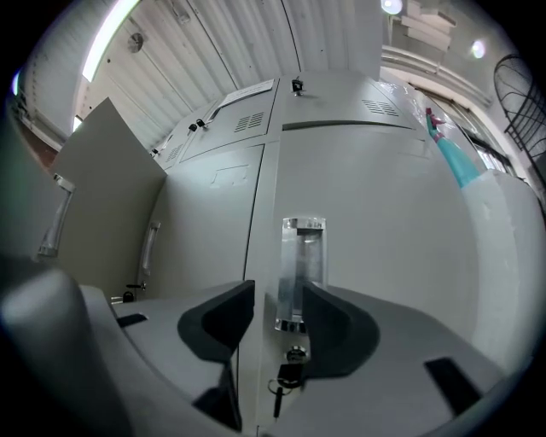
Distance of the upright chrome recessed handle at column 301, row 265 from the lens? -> 10.8 cm
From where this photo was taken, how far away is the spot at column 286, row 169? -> 16.8 cm
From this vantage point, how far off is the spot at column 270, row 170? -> 17.6 cm
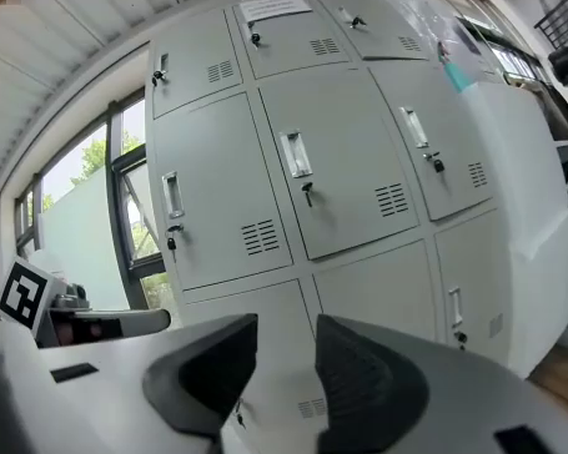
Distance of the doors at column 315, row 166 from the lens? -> 37.8 cm
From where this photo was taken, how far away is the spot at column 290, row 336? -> 36.9 cm
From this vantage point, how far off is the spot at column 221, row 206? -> 38.8 cm
